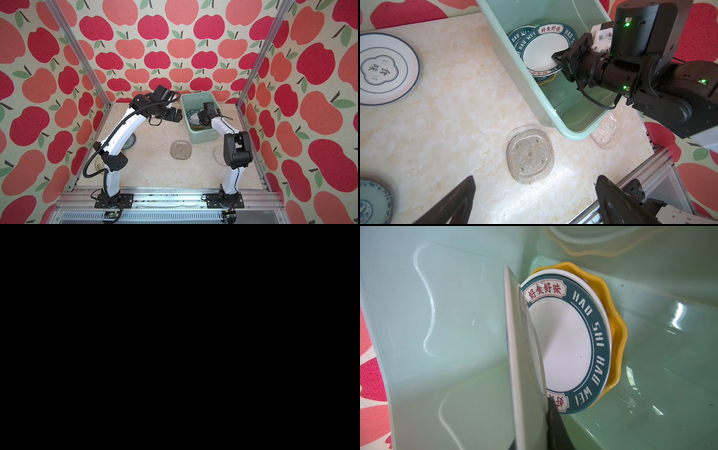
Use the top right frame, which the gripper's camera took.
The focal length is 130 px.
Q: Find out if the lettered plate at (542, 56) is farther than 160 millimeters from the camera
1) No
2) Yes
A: 2
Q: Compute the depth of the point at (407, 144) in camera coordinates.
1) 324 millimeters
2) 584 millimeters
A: 1
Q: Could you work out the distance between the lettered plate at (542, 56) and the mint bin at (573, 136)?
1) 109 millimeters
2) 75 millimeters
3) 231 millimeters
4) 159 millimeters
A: 3
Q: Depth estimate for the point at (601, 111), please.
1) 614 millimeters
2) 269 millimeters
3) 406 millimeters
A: 2
